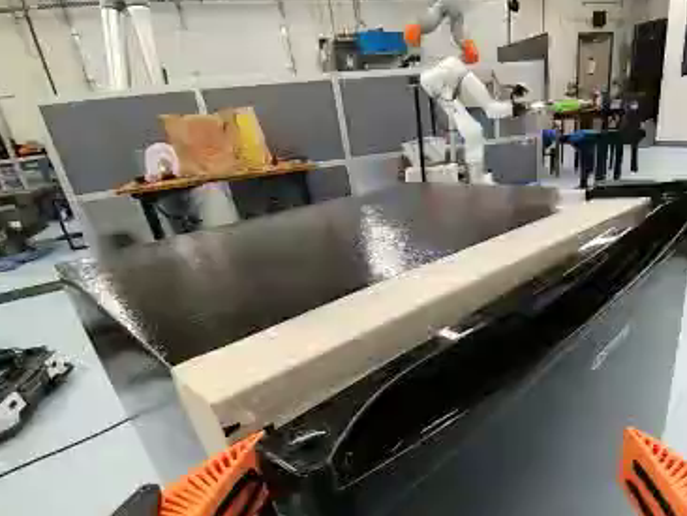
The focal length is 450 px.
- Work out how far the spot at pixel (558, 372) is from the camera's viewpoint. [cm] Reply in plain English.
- Looks like 24.5 centimetres.
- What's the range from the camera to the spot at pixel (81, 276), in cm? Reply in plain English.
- The camera is 39.4 centimetres from the spot at pixel (81, 276).
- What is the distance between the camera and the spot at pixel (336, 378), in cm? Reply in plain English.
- Its depth is about 20.2 centimetres.
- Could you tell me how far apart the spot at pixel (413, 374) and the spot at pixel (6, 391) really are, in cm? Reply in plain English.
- It's about 230.4 centimetres.
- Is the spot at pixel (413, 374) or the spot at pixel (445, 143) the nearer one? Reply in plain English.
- the spot at pixel (413, 374)
